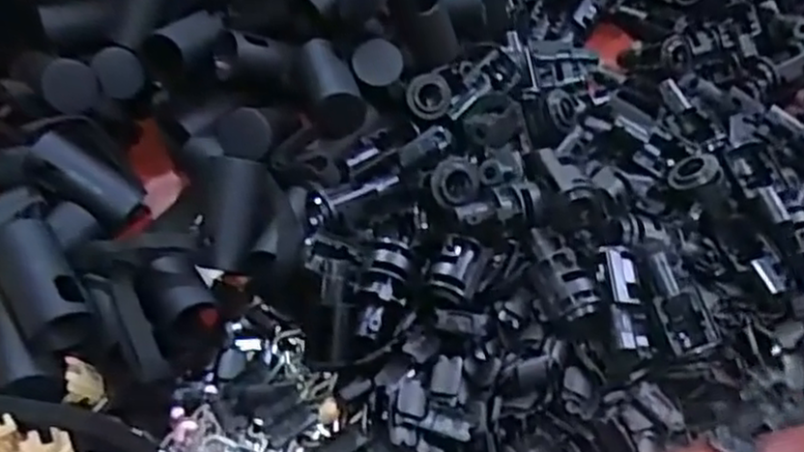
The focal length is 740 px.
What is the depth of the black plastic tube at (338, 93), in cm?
44.4
